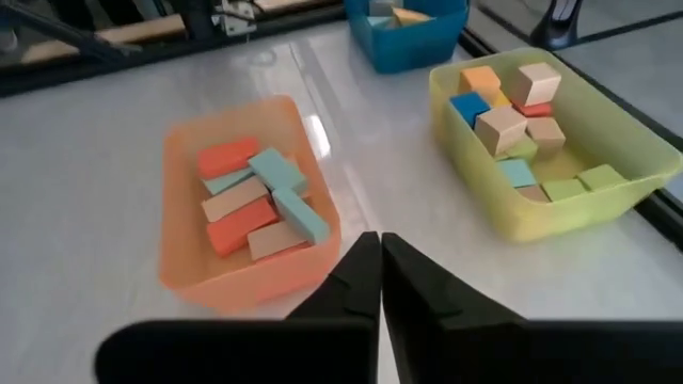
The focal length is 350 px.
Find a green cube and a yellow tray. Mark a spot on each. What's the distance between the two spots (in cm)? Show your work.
Green cube: at (560, 190), depth ≈ 28.2 cm
Yellow tray: at (610, 140), depth ≈ 29.7 cm
Offset across the image ≈ 6.9 cm
Depth offset = 29.7 - 28.2 = 1.5 cm
Total distance = √(offset across the image² + depth offset²) = √(6.9² + 1.5²) = 7.1 cm
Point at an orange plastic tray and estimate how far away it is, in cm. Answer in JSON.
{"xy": [228, 283], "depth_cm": 23.4}
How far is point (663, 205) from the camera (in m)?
0.283
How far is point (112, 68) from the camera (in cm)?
55.0
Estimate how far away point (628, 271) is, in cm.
26.6
